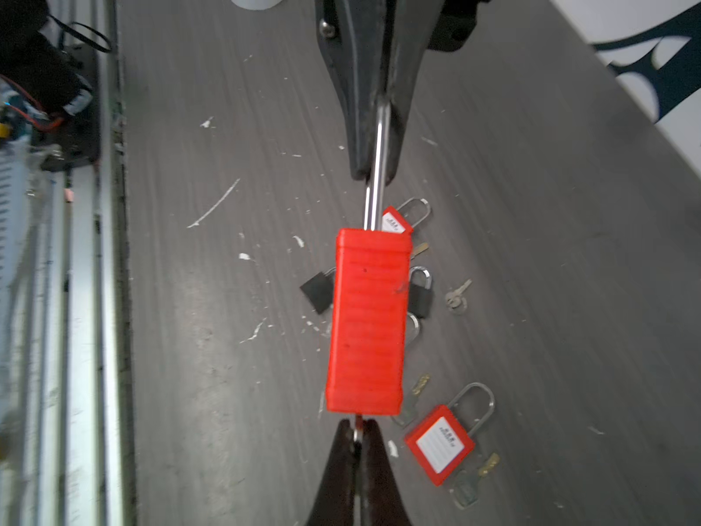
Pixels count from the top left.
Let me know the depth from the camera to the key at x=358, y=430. Approximately 8.4 cm.
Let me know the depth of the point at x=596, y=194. Approximately 36.4 cm.
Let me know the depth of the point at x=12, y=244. Approximately 31.7 cm.
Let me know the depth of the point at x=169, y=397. Approximately 27.2 cm.
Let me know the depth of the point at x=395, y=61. Approximately 9.1 cm.
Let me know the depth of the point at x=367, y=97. Approximately 9.3 cm.
